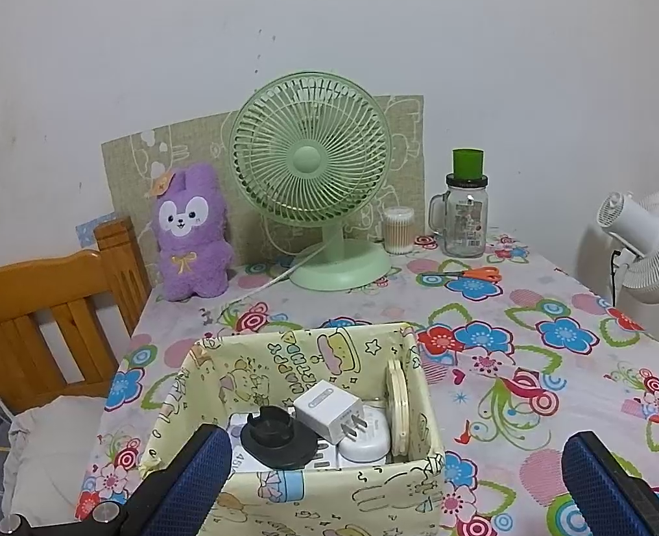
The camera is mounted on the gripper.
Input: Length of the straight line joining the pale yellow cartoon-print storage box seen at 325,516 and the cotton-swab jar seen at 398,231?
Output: 55.6 cm
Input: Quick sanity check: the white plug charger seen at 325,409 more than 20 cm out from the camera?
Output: yep
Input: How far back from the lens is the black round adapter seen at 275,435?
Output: 29.9 cm
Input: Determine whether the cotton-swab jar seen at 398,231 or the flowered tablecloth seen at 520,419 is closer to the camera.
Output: the flowered tablecloth
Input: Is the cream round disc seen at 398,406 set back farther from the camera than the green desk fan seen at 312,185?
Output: nope
